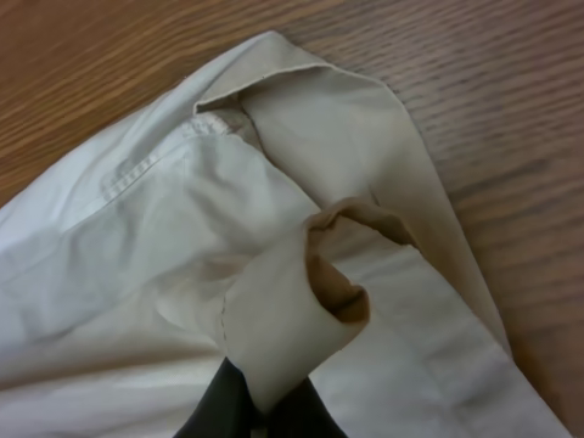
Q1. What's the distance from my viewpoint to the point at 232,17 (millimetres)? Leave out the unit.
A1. 197

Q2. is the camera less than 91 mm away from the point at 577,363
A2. no

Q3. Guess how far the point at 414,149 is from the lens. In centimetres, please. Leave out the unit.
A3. 17.8

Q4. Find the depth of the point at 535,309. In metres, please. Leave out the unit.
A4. 0.175

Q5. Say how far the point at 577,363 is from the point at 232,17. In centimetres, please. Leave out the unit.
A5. 22.1

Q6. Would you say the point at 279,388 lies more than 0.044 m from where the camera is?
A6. yes

